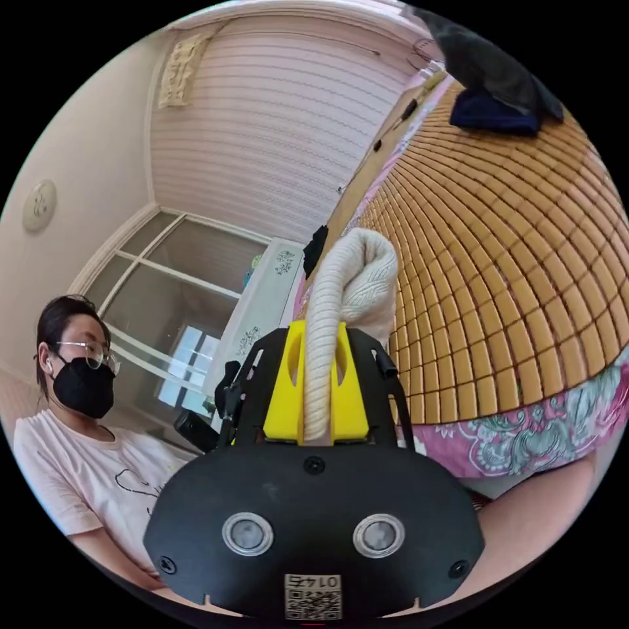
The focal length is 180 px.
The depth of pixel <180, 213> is 1.99 m.
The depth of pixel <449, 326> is 0.22 m.
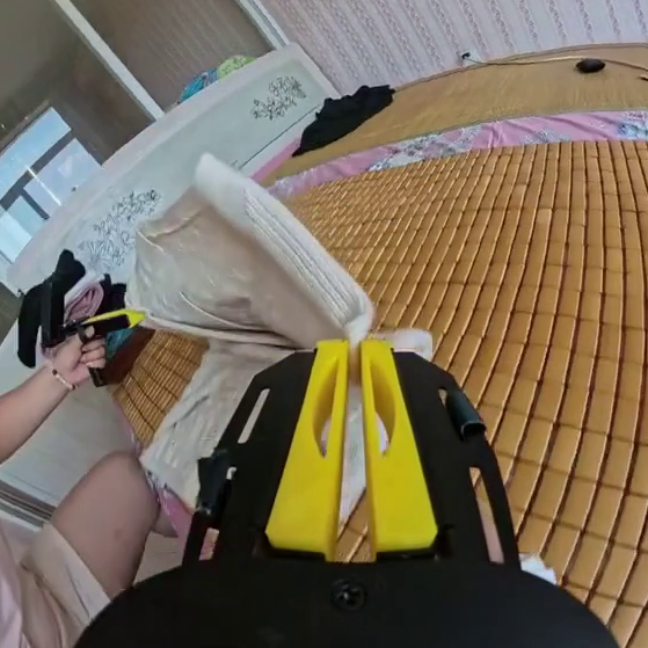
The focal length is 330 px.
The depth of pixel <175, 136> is 1.34 m.
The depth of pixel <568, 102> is 0.60 m.
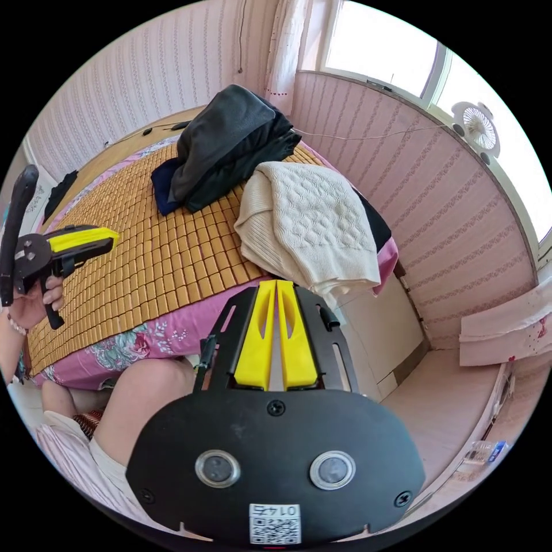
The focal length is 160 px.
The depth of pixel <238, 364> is 0.06 m.
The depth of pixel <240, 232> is 0.37 m.
